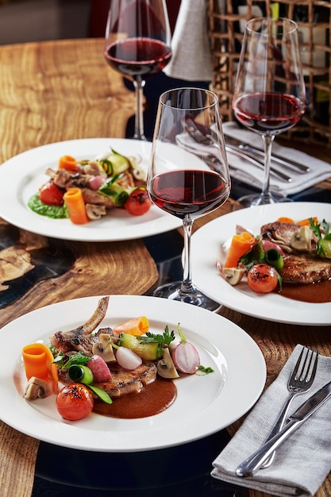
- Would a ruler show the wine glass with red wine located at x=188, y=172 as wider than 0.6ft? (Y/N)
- N
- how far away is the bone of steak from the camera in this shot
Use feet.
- About 4.0ft
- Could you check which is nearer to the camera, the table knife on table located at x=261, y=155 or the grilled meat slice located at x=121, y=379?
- The grilled meat slice
